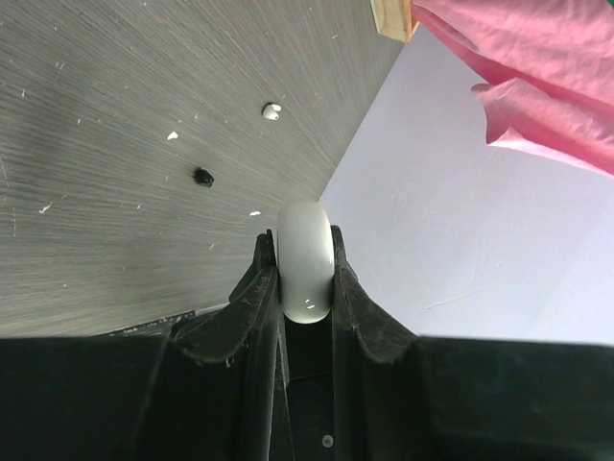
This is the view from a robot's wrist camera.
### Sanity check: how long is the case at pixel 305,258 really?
around 4.5 cm

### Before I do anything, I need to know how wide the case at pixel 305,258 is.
around 2.0 cm

